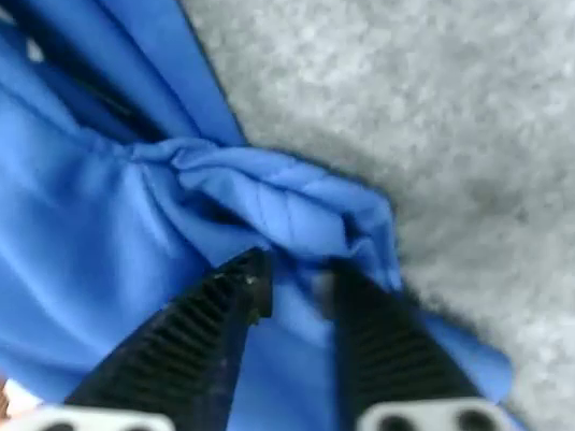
### Depth reading at pixel x=356, y=184?
A. 194 millimeters
B. 587 millimeters
C. 112 millimeters
D. 338 millimeters
C

### Does the camera see pixel x=83, y=244 from a shorter distance than pixel x=477, y=61?
A. No
B. Yes
A

### From the camera, how far is pixel x=565, y=141?
A. 44 millimeters
B. 95 millimeters
B

### Pixel x=565, y=141 and pixel x=102, y=324: distance?
A. 319 millimeters
B. 190 millimeters
C. 67 millimeters
D. 113 millimeters
D

### Need to know the nearer one: pixel x=124, y=82 or pixel x=102, y=324.
A. pixel x=124, y=82
B. pixel x=102, y=324
A

### Tell me the distance from the viewpoint to pixel x=238, y=116.
A. 59 millimeters
B. 202 millimeters
C. 373 millimeters
D. 109 millimeters
D

